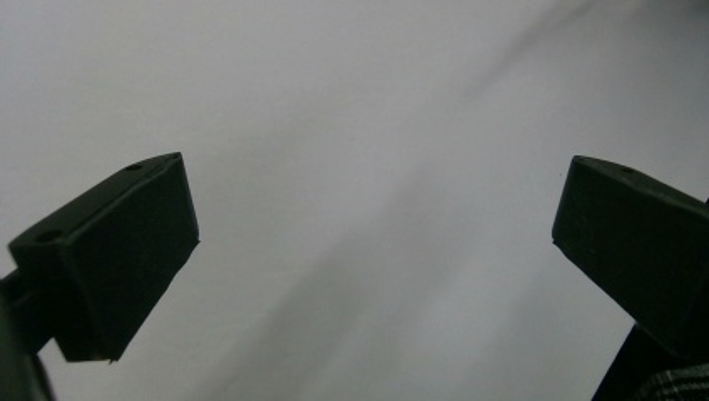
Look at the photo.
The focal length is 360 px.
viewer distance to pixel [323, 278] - 15.2 cm
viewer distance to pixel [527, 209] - 17.1 cm
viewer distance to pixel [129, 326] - 6.6 cm
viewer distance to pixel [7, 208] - 16.0 cm
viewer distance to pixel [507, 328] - 14.6 cm
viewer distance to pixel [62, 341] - 6.0 cm
